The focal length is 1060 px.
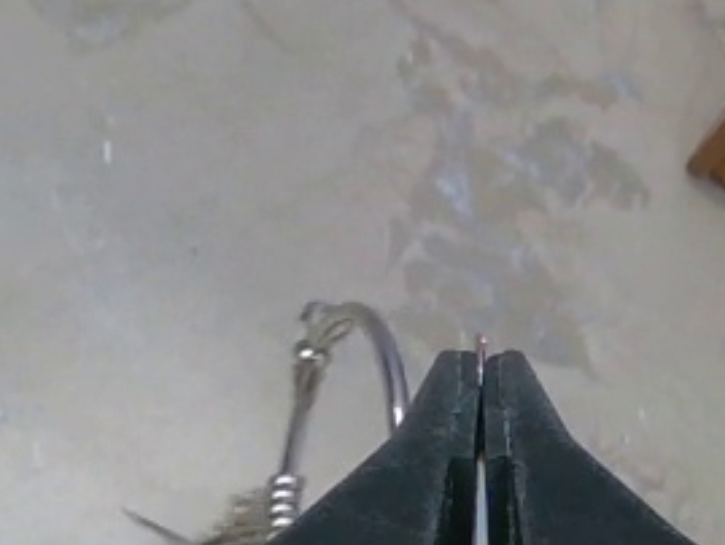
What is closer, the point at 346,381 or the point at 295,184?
the point at 346,381

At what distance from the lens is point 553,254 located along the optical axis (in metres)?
0.44

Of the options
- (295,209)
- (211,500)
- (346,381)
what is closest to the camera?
(211,500)

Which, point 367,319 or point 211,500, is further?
point 367,319

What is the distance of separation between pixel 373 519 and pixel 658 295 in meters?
0.37

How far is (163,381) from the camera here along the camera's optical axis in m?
0.39

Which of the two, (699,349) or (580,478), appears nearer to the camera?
(580,478)

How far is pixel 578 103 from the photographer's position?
0.47 metres

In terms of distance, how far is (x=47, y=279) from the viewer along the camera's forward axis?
401 mm

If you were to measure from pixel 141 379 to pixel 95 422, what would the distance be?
0.071ft

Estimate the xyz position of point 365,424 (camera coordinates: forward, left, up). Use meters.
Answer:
(0.396, -0.002, -0.056)

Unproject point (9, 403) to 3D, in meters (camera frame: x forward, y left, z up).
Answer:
(0.380, 0.120, -0.045)

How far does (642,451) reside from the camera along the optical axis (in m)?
0.41

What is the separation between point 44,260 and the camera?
403 mm

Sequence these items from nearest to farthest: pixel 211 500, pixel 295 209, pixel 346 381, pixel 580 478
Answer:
pixel 580 478, pixel 211 500, pixel 346 381, pixel 295 209

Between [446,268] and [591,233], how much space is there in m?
0.07

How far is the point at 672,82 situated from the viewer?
0.49 metres

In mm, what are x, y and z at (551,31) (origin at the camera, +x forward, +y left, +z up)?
(488, -89, 113)

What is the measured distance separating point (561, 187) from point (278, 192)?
0.12 metres

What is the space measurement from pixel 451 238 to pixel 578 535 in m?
0.35

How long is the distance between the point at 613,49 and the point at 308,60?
0.475 ft

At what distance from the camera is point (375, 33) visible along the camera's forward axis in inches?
18.53

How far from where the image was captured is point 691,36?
50.2cm
